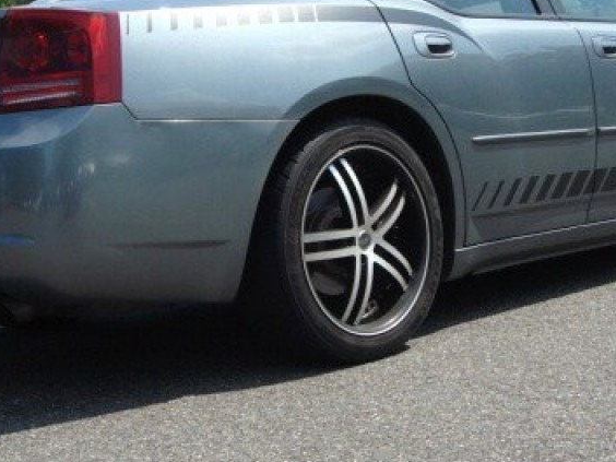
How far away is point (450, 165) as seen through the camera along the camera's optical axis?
167 inches

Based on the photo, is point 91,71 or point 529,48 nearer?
point 91,71

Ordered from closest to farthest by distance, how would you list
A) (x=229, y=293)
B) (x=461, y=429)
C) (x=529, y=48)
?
(x=461, y=429)
(x=229, y=293)
(x=529, y=48)

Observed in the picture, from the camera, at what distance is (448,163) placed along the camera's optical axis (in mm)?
4229

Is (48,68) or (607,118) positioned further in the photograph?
(607,118)

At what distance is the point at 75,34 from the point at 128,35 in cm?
14

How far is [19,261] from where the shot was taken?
342 centimetres

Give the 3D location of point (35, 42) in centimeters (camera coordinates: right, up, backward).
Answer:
(-76, 53, -351)

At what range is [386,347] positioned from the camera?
3.98 m

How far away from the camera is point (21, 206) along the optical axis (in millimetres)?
3398

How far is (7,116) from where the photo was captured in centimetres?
349

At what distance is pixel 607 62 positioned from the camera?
492 centimetres

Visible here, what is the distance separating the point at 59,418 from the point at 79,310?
0.32 m

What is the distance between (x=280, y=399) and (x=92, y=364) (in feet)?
3.07

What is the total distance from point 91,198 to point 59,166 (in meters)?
0.12

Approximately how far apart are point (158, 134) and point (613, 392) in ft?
4.65

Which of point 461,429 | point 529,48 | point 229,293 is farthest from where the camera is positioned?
point 529,48

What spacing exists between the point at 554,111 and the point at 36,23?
2.00m

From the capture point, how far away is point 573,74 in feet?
15.5

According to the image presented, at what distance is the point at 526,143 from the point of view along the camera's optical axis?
450 centimetres

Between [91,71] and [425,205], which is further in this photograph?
[425,205]

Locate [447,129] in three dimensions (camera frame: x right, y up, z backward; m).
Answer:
(0.47, 0.34, -4.22)

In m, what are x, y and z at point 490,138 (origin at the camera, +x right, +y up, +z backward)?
(0.63, 0.32, -4.36)
